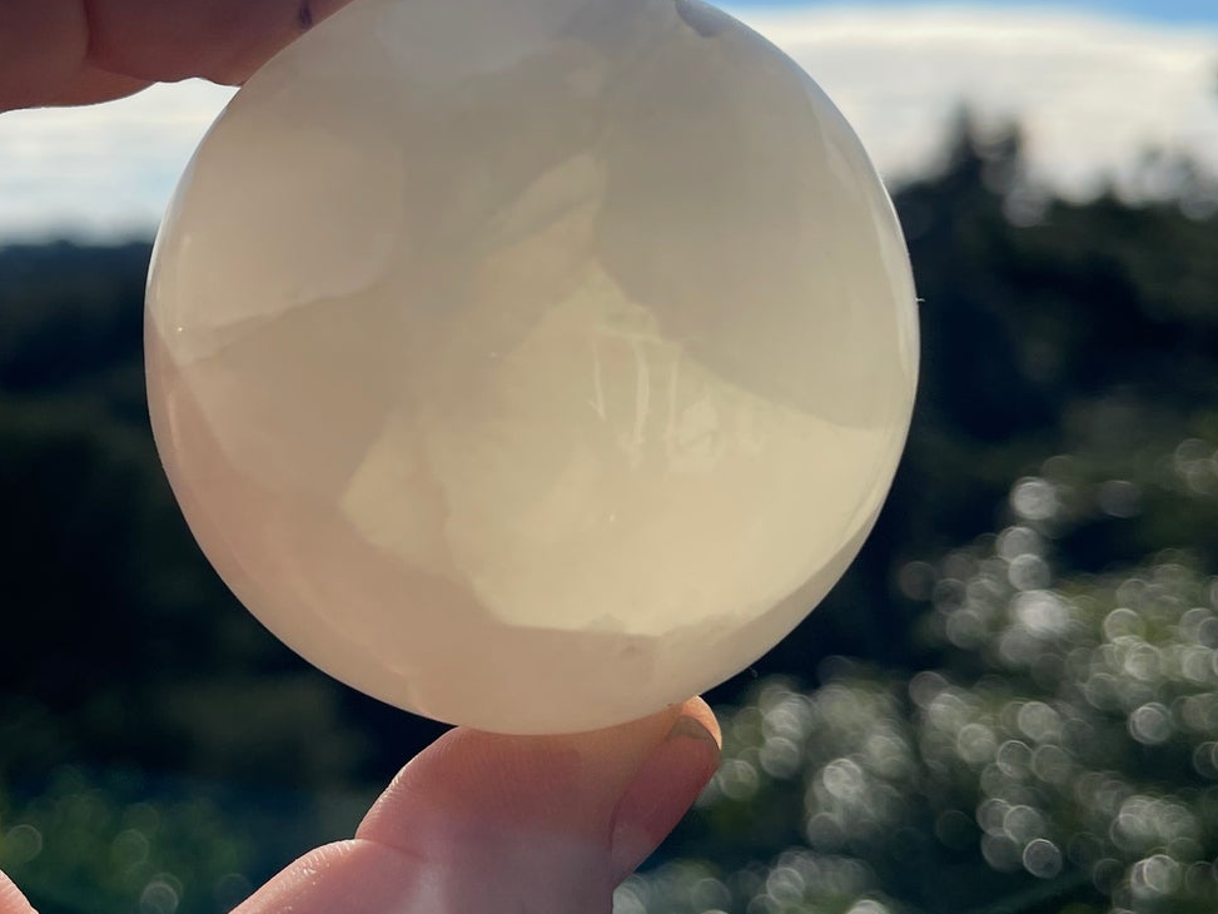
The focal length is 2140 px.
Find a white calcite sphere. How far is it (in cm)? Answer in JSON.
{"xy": [531, 348], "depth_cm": 17.0}
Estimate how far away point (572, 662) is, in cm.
17.8
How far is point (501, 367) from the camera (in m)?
0.170
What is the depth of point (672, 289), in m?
0.171
